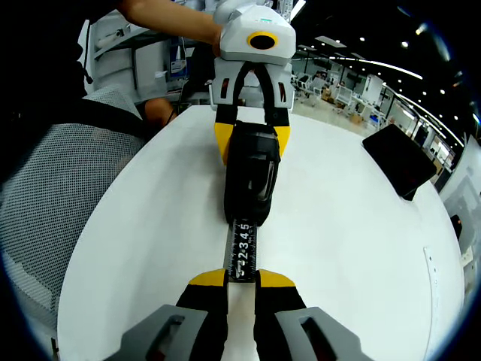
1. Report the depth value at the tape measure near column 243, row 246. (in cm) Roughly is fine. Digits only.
13
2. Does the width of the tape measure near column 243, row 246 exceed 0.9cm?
Yes
